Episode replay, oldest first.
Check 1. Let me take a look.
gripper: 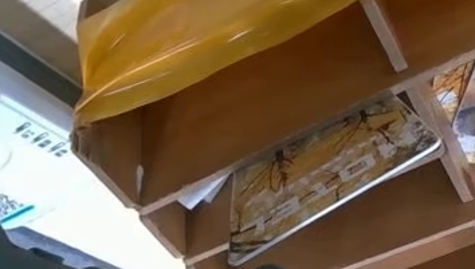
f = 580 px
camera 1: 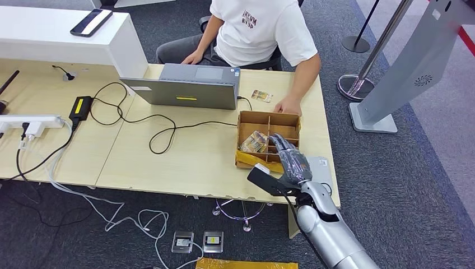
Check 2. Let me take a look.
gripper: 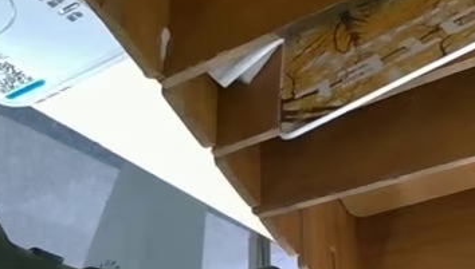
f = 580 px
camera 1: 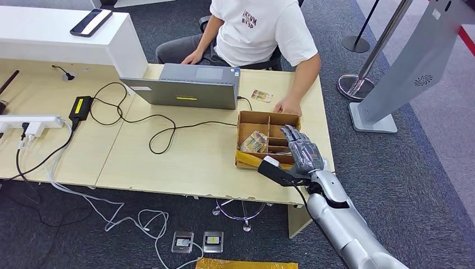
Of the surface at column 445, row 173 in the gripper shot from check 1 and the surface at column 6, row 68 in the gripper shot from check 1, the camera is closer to the surface at column 445, row 173 in the gripper shot from check 1.
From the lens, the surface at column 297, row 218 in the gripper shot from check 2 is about 204 mm away.
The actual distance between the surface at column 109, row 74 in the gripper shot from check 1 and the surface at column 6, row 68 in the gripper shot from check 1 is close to 55 mm.
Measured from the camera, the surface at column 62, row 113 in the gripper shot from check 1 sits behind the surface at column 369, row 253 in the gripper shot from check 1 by 54 mm.
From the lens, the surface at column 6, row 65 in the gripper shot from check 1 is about 231 mm away.
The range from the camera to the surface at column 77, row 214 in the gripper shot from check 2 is 2371 mm.
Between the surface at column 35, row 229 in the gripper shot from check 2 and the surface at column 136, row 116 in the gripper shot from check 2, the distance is 2254 mm.
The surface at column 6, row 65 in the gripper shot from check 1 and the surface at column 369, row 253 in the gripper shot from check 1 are 149 mm apart.
